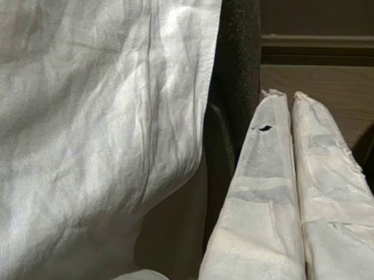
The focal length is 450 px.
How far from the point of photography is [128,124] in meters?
0.20

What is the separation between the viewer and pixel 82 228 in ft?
0.59

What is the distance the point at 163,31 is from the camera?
231mm

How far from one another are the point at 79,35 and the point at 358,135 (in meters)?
0.69

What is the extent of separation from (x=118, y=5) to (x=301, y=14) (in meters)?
0.62

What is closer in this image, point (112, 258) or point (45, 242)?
point (45, 242)

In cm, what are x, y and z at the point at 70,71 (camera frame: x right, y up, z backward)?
(-4.7, 2.9, -19.2)

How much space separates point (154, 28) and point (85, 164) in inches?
3.25

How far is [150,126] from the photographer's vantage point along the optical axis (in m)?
0.21

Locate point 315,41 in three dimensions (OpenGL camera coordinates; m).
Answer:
(0.250, 0.192, -0.834)

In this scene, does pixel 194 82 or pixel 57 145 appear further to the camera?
pixel 194 82

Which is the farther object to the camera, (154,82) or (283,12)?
(283,12)

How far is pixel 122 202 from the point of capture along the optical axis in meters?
0.20

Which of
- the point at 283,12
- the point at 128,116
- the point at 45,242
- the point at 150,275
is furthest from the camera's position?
the point at 283,12

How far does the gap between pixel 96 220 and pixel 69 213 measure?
0.01m

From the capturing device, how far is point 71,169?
18.2cm

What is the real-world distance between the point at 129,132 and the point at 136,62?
37 mm

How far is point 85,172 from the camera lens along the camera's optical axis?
0.18 meters

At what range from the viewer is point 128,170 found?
0.20 meters

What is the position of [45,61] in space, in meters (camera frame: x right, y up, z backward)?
(-0.055, 0.031, -0.183)

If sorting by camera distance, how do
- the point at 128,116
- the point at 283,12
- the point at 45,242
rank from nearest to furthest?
1. the point at 45,242
2. the point at 128,116
3. the point at 283,12

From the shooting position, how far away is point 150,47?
22.5 centimetres
